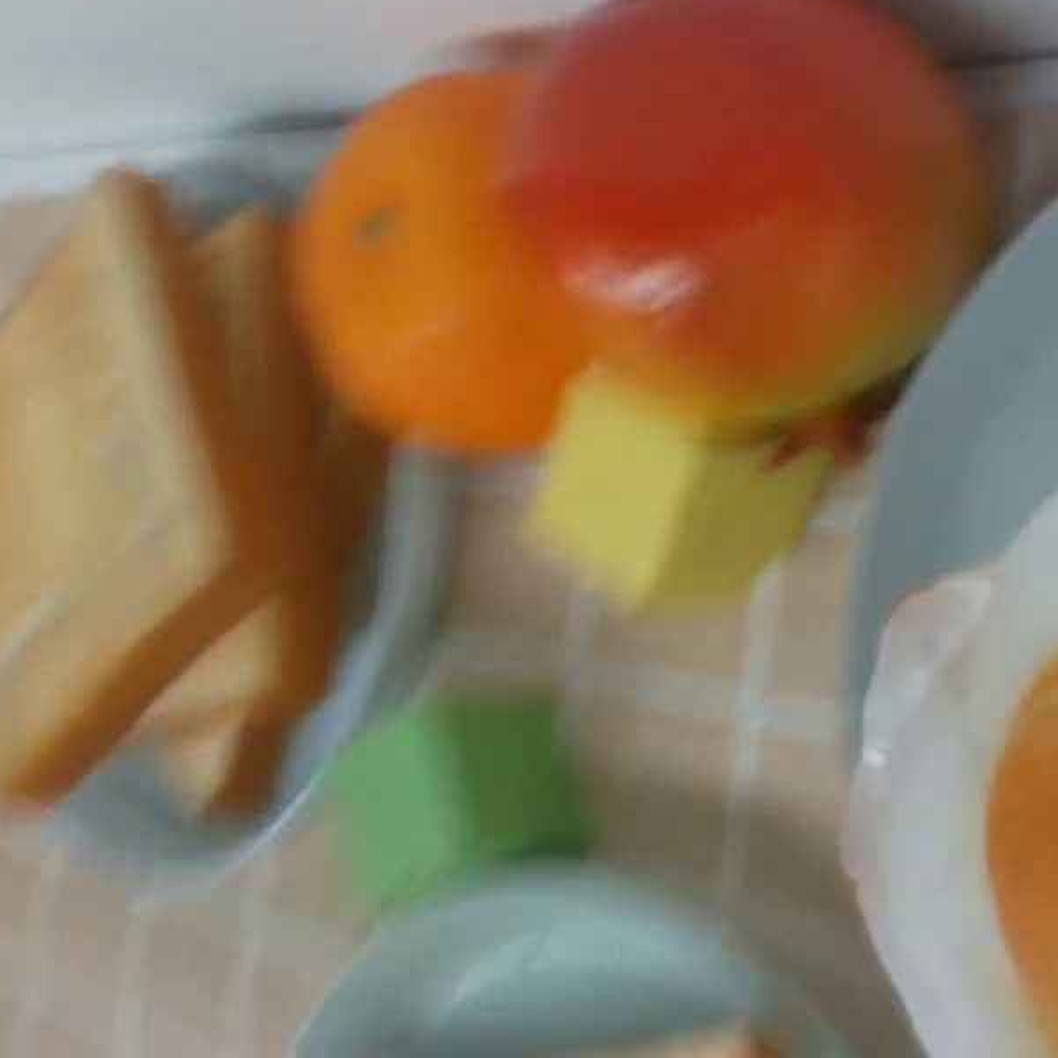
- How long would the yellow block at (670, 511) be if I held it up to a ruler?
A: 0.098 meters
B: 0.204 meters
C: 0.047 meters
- C: 0.047 meters
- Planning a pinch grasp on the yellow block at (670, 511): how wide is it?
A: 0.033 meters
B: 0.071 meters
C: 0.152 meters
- A: 0.033 meters
